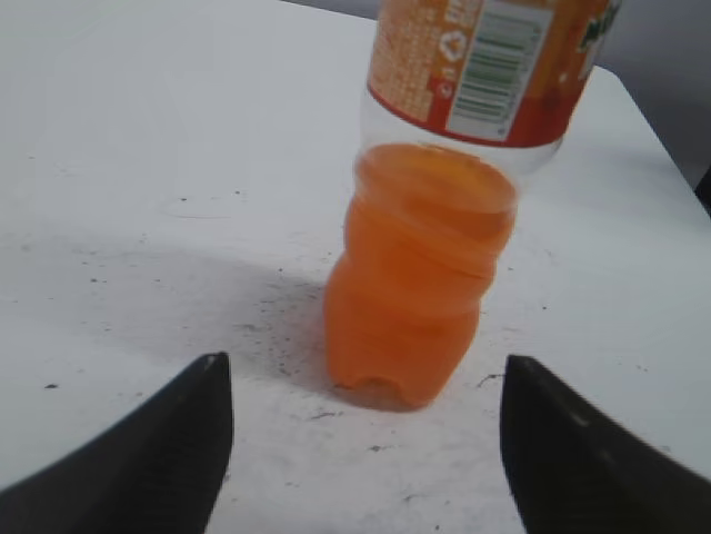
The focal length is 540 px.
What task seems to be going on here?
Grasping or placing a bottle

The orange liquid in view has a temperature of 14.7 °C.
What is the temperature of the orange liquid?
The orange liquid is at 14.7 °C.

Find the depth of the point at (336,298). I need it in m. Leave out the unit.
0.196

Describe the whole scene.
A clear plastic bottle partly filled with orange liquid stands on a pale surface marked with dark specks and scuffs. Its orange and white label shows a barcode, and its top is out of view. Two dark, blurry gripper fingers reach in from the bottom corners.

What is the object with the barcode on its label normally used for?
It is normally used for holding a drink.

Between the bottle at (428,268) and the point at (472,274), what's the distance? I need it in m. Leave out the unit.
0.016

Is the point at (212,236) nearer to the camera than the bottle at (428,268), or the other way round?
bottle at (428,268)

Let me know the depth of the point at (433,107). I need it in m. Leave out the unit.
0.140

